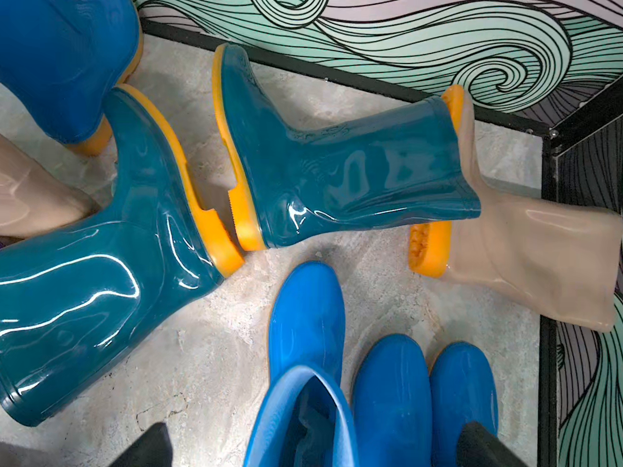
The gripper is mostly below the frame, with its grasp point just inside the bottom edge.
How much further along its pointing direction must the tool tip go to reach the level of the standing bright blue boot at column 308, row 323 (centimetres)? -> About 23.0 cm.
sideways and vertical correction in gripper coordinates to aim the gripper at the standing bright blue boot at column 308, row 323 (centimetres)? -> Left: 0.2 cm, then down: 13.2 cm.
